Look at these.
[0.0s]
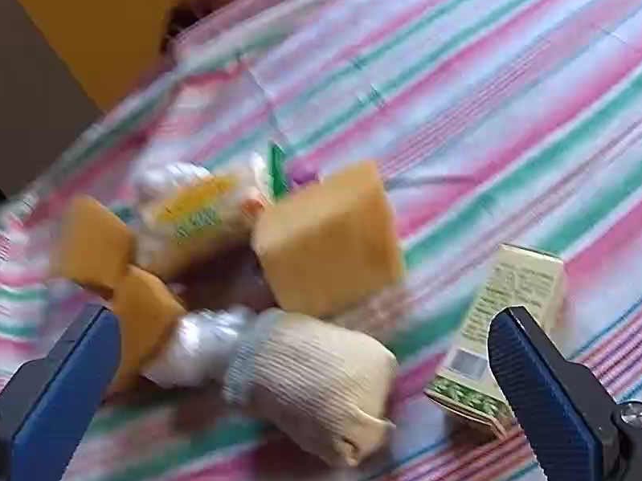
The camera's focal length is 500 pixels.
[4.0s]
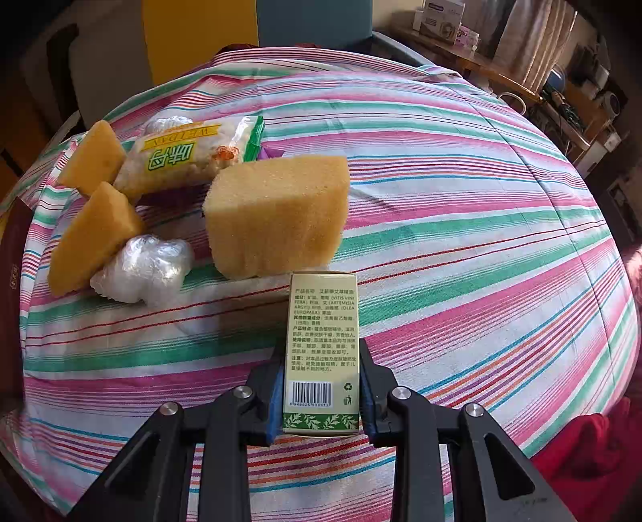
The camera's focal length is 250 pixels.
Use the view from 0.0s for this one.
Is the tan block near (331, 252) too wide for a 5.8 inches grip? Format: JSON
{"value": false}
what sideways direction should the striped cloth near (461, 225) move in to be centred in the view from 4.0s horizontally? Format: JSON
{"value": "left"}
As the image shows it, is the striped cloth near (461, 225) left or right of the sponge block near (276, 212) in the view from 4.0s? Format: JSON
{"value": "right"}
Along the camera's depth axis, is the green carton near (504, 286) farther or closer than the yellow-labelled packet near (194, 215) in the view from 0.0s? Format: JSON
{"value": "closer"}
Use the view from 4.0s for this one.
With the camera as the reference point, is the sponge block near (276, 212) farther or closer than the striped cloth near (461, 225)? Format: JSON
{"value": "closer"}
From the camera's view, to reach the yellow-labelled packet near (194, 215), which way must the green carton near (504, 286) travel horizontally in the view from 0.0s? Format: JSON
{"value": "left"}
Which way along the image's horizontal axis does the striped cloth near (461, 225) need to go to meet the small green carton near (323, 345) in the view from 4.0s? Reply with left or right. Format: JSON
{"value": "left"}
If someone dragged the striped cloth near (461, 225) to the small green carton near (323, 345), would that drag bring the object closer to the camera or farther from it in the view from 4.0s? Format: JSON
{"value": "closer"}
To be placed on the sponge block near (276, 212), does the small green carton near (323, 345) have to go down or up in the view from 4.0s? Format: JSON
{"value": "up"}
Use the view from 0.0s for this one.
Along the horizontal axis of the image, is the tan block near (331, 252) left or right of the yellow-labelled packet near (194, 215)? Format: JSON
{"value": "right"}
